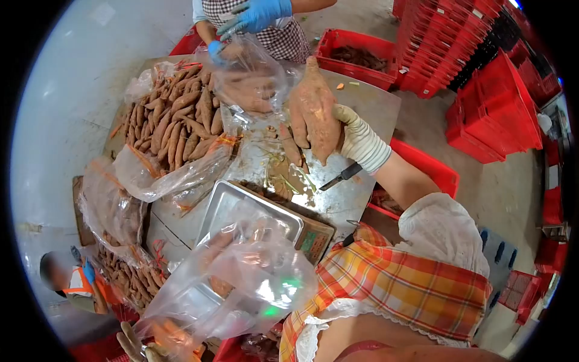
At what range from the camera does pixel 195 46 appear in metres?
1.199

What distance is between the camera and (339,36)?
3.777 feet

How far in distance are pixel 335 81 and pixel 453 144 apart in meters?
1.152

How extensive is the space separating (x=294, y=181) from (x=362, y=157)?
0.851 ft

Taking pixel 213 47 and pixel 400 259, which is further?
pixel 213 47

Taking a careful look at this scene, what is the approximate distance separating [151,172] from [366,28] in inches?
84.01

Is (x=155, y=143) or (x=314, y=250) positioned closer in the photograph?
(x=314, y=250)

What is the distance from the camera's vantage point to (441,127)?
3.357ft

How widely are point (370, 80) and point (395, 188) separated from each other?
1196 mm

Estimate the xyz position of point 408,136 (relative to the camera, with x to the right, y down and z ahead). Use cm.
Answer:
(82.3, -32.0, 112.6)

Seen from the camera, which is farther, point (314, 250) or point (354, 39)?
point (354, 39)

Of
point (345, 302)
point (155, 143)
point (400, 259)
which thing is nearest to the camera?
point (400, 259)

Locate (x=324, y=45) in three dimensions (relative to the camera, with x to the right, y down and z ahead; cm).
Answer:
(24.0, -104.3, 113.8)

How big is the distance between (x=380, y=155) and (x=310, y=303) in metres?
0.271

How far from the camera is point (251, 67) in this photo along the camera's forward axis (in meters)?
0.422

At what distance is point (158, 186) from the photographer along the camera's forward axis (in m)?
0.459

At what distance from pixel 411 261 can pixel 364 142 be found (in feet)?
0.645

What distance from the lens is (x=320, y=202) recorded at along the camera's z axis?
20.11 inches

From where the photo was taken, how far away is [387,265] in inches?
7.57

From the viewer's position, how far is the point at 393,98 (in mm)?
511

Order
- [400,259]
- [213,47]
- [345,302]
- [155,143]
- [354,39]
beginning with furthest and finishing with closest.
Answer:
[354,39] > [155,143] > [213,47] > [345,302] > [400,259]

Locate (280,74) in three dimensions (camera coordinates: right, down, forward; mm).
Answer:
(-43, -344, 530)

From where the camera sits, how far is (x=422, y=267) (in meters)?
0.141
